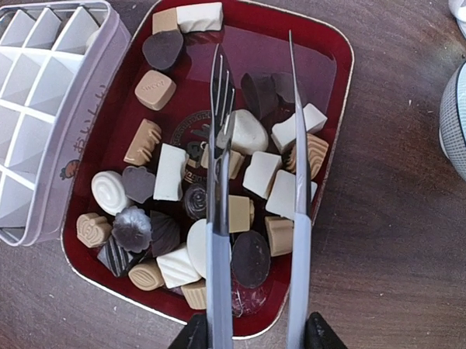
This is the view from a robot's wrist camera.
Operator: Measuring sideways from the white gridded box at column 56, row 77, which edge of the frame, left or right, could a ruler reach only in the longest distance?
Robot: right
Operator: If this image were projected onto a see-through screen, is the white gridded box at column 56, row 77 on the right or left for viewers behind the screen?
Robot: right
